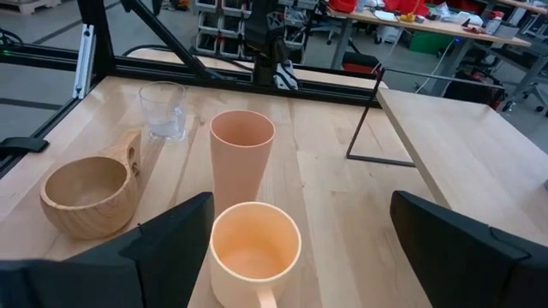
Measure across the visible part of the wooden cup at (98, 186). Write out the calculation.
Actual size ≈ 9.9 cm
Edge pixels: (84, 158), (121, 228)
Size in the image = √((121 - 84)² + (228 - 158)²) = 79 px
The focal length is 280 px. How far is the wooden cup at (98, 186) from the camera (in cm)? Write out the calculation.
Depth = focal length × actual size / size in the image = 280 × 9.9 / 79 = 35.1 cm
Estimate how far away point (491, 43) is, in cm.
349.2
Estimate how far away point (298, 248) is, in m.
0.251
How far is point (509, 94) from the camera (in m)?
3.158
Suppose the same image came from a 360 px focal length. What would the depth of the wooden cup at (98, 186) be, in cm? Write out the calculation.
Depth = focal length × actual size / size in the image = 360 × 9.9 / 79 = 45.1 cm
